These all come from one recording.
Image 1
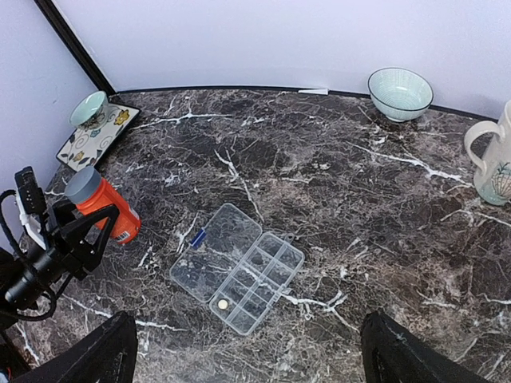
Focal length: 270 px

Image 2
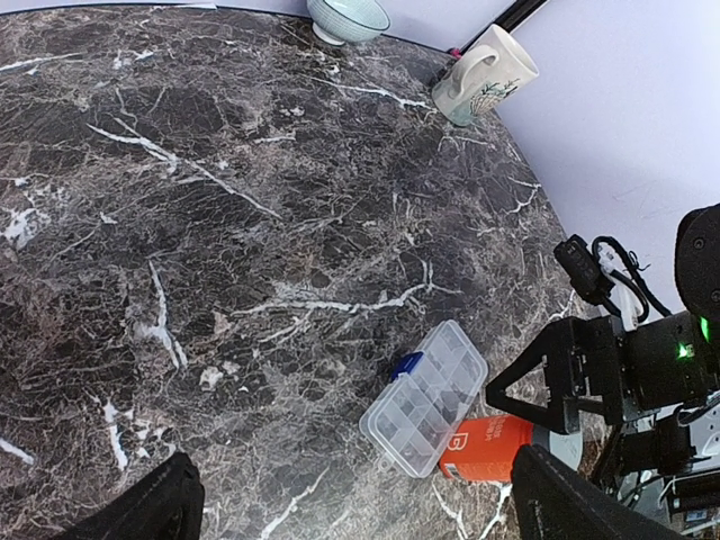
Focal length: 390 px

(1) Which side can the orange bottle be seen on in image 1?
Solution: Left.
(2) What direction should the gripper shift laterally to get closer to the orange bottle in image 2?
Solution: Right.
